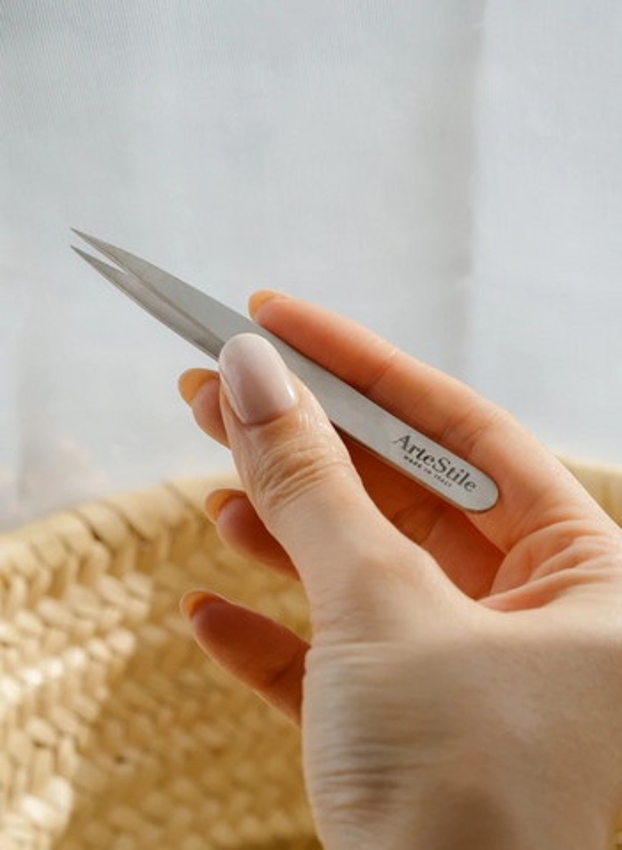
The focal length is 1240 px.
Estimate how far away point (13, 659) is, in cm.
27.6
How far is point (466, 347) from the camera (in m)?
0.337
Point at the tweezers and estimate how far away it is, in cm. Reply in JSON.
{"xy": [323, 383], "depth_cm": 23.6}
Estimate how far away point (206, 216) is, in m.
0.296
